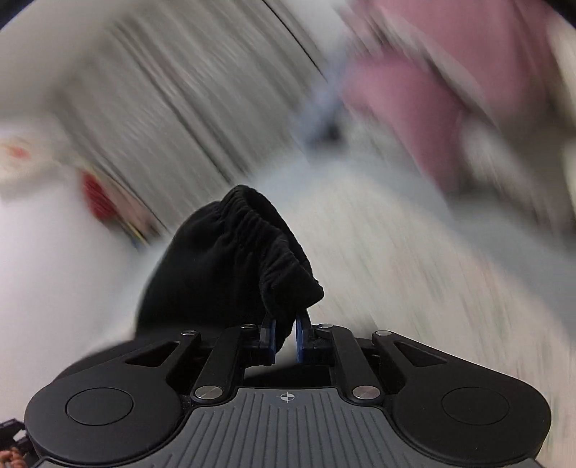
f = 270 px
Prompt: Order the point at 337,459 and the point at 329,215 by distance to the camera: which is closest?
(a) the point at 337,459
(b) the point at 329,215
Response: a

Prompt: How far does the point at 337,142 lie from the point of view of this shot?
(a) 93.0 cm
(b) 173.1 cm
(c) 322.4 cm
(d) 600.4 cm
Response: a

Prompt: depth of the point at 370,168
(a) 14.0 cm
(b) 29.8 cm
(c) 6.6 cm
(d) 63.6 cm
Response: d

